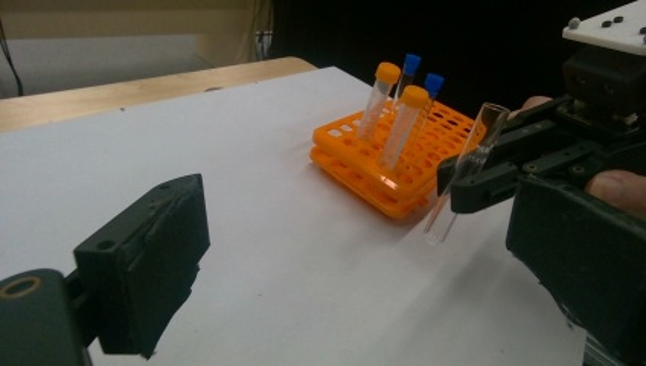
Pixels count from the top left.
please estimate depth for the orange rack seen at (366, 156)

about 340 millimeters

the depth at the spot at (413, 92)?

about 269 millimeters

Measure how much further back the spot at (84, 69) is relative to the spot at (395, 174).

about 1329 millimeters

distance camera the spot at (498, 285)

about 301 millimeters

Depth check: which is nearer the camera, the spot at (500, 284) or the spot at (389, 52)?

the spot at (500, 284)

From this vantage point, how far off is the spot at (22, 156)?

about 291 millimeters

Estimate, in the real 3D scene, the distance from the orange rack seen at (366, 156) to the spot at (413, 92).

about 90 millimeters

